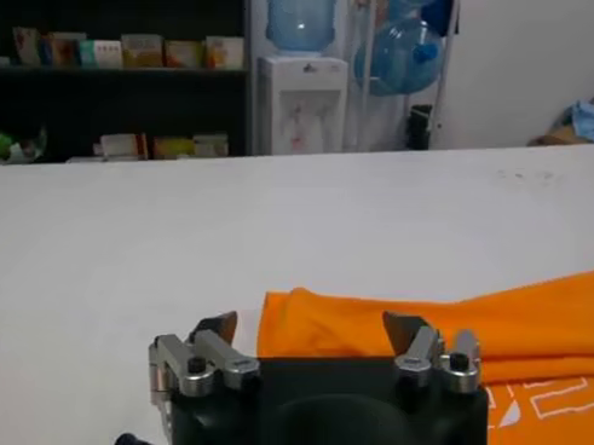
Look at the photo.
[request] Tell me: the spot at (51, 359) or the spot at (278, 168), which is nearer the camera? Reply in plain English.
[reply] It's the spot at (51, 359).
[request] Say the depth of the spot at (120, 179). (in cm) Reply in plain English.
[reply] That's 56 cm.
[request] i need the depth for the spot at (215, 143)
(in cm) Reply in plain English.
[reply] About 172 cm.
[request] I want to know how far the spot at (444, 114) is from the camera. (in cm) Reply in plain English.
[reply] It's about 207 cm away.
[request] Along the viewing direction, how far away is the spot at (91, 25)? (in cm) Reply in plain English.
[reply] It's about 154 cm away.
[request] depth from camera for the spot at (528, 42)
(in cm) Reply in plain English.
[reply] I'd estimate 200 cm.
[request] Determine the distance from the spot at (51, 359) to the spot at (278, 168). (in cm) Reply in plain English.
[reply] The distance is about 43 cm.
